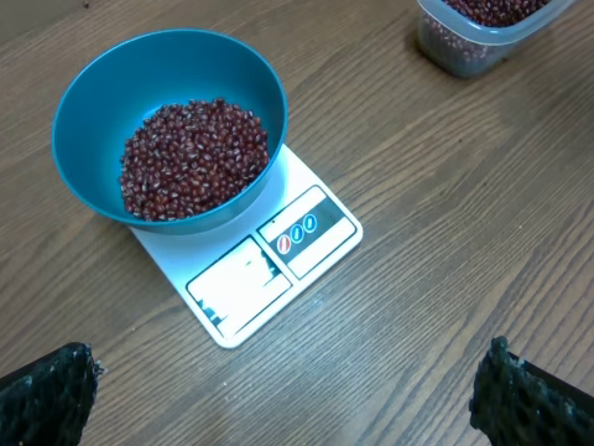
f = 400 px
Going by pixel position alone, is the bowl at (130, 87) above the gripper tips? Yes.
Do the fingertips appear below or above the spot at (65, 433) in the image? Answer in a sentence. The fingertips appear above the spot at (65, 433) in the image.
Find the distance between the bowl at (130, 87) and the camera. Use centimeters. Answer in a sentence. Looking through the camera, the bowl at (130, 87) is about 33.5 cm away.
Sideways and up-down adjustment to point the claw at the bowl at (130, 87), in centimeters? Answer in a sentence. The horizontal and vertical correction to target the bowl at (130, 87) is 13.4 cm left and 2.7 cm up.
